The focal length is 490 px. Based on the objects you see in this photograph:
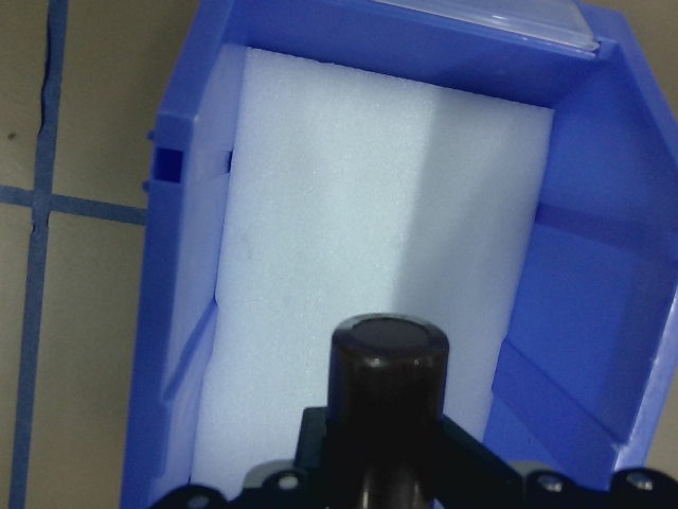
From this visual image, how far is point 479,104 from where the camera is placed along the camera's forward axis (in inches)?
11.26

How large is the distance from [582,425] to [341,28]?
22.5cm

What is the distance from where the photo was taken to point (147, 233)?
164 mm

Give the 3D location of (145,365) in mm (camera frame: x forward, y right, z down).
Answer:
(172, -70, 40)

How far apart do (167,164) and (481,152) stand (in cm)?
19.4

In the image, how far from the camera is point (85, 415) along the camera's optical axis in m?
0.309

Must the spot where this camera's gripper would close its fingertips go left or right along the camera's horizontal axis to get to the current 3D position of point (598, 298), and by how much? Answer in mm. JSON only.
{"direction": "right", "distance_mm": 112}

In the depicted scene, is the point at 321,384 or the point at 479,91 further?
the point at 321,384

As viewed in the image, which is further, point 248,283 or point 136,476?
point 248,283

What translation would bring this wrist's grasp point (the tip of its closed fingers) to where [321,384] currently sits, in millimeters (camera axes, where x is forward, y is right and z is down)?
(147, -26, 23)

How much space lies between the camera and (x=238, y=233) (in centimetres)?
28.4

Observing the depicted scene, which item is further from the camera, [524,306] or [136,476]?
[524,306]

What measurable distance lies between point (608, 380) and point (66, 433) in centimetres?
31.6

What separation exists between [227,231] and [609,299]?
7.98 inches

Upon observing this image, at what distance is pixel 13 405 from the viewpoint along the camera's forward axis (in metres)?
0.303

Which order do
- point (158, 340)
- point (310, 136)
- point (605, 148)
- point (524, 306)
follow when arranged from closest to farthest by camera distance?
point (158, 340), point (605, 148), point (310, 136), point (524, 306)

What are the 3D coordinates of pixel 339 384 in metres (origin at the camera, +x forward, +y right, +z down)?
(0.126, -0.001, 0.034)

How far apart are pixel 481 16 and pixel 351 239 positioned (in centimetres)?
13.5

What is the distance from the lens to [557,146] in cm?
28.5

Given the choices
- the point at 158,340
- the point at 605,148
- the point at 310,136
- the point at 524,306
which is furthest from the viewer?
the point at 524,306

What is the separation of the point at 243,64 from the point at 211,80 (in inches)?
3.51

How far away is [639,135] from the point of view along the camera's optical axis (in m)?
0.223

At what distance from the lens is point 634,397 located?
0.680ft

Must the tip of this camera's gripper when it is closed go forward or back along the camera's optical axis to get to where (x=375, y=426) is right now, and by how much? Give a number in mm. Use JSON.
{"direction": "back", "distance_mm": 39}

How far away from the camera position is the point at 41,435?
309 mm

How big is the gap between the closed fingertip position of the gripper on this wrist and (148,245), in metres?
0.099

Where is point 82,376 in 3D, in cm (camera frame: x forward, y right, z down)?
(30.4, -16.4, 7.8)
